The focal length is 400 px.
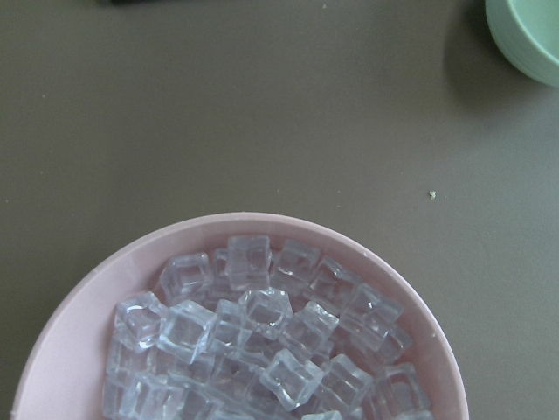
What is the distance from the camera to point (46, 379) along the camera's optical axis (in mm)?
184

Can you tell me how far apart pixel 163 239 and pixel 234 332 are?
7.1cm

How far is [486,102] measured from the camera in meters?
0.299

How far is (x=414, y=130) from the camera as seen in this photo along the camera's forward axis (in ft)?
0.964

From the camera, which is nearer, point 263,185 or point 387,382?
point 387,382

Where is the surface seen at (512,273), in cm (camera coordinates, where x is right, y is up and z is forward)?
(16.6, -4.6, 28.9)

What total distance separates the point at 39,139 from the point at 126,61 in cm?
8.0

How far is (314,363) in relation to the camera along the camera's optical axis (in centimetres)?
21.9

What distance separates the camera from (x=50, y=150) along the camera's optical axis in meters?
0.278

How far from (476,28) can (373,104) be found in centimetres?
10.0

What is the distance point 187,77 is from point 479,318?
0.268 metres

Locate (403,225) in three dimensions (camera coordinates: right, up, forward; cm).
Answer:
(8.7, -1.2, 28.8)

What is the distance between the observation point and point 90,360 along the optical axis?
0.711 ft

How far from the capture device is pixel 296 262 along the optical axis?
0.214 metres

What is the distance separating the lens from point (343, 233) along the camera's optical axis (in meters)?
0.285

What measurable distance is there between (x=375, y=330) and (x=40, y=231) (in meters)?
0.226

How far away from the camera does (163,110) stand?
28.5cm

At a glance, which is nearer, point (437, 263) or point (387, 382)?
point (387, 382)

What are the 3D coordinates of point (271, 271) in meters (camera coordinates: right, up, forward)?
(-0.005, -0.034, 0.216)

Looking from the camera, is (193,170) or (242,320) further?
(193,170)

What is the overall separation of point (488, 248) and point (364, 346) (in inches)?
5.30
